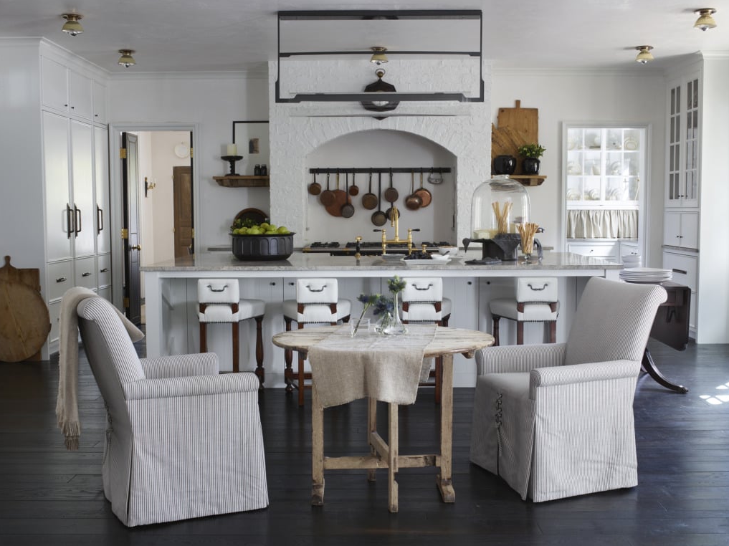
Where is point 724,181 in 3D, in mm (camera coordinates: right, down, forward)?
(3312, -841, 6986)

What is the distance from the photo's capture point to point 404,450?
388 cm

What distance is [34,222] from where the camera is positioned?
20.8ft

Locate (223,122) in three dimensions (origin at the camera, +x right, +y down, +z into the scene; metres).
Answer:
(-1.48, -1.58, 7.95)

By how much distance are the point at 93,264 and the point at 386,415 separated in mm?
4075

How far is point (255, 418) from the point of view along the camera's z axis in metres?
3.09

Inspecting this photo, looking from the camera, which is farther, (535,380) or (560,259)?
(560,259)

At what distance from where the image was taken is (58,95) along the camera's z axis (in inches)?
261

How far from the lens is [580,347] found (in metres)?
3.61

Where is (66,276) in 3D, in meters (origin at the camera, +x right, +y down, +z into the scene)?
(-2.67, 0.03, 6.81)

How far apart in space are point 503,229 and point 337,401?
2662 millimetres

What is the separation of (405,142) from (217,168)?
2.02 m

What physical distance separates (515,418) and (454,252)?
288 centimetres

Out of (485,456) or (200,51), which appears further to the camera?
(200,51)

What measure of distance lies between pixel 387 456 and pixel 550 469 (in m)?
0.68

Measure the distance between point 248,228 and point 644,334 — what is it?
113 inches

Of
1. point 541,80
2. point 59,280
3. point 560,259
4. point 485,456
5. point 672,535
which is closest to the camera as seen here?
point 672,535

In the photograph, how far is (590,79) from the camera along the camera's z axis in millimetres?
7928

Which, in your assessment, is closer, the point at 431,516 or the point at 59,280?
the point at 431,516

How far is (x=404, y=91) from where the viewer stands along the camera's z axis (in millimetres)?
7311

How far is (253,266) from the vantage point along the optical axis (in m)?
4.95

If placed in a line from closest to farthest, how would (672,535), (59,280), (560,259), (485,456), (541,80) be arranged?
(672,535), (485,456), (560,259), (59,280), (541,80)

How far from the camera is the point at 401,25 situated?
5905 mm
